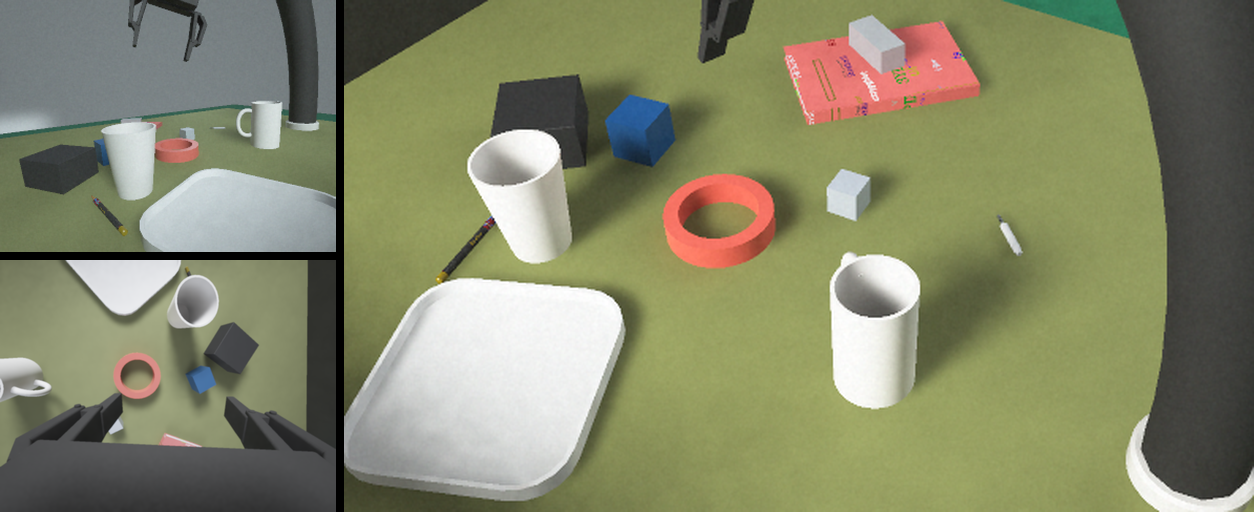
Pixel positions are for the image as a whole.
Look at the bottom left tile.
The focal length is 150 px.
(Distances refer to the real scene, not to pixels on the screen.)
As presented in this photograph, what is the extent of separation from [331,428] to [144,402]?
593 millimetres

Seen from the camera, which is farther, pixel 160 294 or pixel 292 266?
pixel 292 266

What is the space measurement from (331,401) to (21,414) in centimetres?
81.5

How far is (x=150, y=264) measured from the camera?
316 millimetres

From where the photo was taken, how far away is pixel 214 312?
270 mm

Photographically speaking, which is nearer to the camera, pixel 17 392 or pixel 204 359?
pixel 17 392

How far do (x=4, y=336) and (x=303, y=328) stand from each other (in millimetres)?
743

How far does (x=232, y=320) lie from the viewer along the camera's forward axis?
39.2 cm

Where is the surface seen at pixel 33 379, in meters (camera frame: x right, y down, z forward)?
(-0.252, -0.012, 0.284)

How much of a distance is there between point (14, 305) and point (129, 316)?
0.206 meters

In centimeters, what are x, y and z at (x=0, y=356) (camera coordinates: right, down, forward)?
(-32.2, -5.6, 29.1)

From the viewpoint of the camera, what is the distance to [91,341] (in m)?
0.323

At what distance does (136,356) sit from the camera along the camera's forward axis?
330mm

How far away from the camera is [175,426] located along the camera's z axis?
41.9cm

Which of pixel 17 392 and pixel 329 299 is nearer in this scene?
pixel 17 392

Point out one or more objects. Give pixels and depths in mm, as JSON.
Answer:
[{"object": "mug", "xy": [21, 378], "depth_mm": 250}, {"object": "cup", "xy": [193, 303], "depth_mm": 325}, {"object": "box", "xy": [231, 348], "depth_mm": 351}, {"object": "cube", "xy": [200, 379], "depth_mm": 354}]

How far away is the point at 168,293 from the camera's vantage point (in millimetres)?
340

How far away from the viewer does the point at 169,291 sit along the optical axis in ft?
1.116
